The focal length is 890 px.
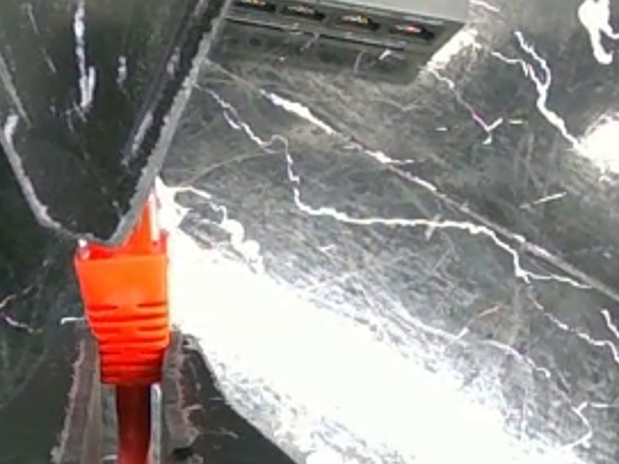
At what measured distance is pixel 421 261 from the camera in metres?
0.273

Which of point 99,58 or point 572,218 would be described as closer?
point 99,58

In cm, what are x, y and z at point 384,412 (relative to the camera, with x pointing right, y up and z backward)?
(2.1, -5.2, -26.3)

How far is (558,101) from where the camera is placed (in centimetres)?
29.1

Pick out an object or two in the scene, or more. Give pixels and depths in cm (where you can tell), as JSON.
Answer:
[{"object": "red plastic cable plug", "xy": [129, 307]}, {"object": "switch port", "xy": [348, 19], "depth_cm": 26.6}]

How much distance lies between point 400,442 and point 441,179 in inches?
3.10

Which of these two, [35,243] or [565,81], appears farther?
[565,81]

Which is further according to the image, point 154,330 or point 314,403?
point 314,403

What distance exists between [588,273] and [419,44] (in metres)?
0.085

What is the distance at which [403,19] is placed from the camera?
10.28 inches

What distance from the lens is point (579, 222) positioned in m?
0.286

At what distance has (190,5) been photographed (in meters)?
0.098

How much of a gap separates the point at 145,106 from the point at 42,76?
0.012m

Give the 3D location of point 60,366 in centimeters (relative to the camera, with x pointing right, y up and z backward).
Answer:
(-3.4, -1.9, -12.0)

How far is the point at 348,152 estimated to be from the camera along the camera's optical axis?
0.274m

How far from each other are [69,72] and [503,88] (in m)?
0.208

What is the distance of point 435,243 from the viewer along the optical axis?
275 mm

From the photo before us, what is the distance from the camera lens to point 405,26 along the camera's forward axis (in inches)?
10.52
